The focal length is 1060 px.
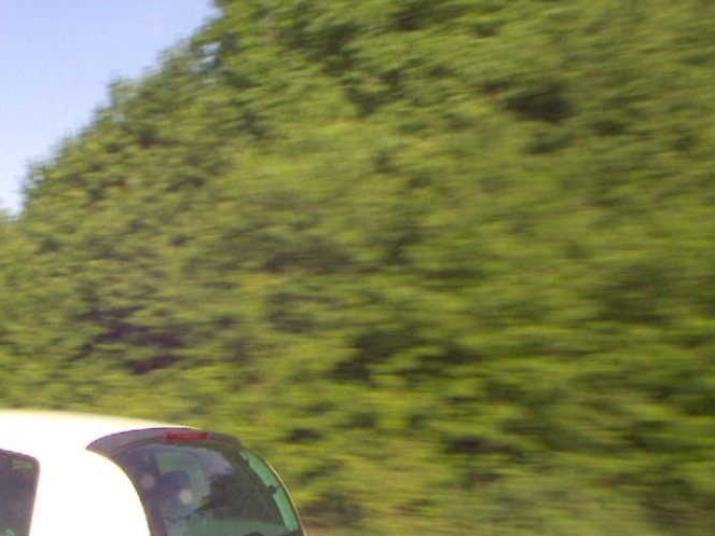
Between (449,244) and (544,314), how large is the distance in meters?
1.26

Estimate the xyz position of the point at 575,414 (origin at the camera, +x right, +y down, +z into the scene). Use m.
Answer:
(2.20, 1.49, 11.77)

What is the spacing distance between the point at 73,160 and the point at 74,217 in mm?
2057

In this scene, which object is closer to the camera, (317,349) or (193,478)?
(193,478)

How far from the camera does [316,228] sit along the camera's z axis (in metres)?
12.9

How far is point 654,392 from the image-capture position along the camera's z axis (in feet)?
39.1

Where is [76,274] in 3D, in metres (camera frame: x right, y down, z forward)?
(-4.47, 0.04, 16.56)

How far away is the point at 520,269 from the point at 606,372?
1.85m

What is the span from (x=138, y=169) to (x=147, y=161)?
206 cm

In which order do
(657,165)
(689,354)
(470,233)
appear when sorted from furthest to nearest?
(657,165) → (470,233) → (689,354)

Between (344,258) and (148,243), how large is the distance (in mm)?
4967

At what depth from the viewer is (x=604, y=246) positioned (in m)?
12.7

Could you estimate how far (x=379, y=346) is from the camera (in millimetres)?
12720

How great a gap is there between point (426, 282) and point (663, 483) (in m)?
3.41

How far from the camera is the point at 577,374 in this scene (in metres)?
10.7

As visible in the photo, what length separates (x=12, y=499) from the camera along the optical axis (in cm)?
331

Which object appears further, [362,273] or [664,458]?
[362,273]

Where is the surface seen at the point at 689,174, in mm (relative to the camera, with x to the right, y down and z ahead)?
(4457, -1193, 16442)

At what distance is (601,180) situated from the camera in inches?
639

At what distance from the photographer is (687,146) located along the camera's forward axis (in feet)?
60.5

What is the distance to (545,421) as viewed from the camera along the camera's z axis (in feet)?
38.2

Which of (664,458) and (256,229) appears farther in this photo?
(256,229)

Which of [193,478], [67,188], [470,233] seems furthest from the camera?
[67,188]
